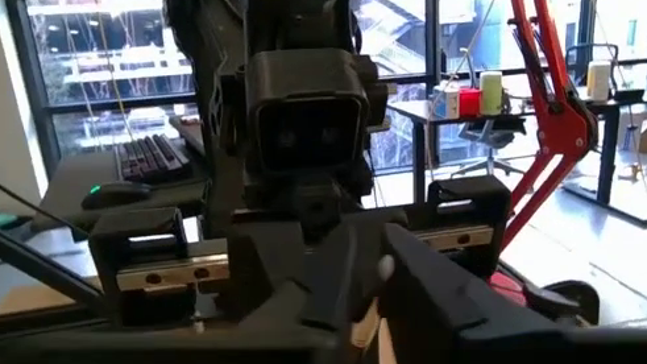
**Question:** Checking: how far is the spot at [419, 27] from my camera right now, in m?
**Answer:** 3.40 m

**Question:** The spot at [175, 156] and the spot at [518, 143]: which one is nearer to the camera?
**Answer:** The spot at [175, 156]

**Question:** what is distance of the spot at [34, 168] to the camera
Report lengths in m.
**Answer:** 3.10 m

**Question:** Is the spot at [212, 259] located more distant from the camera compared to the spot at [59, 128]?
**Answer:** No

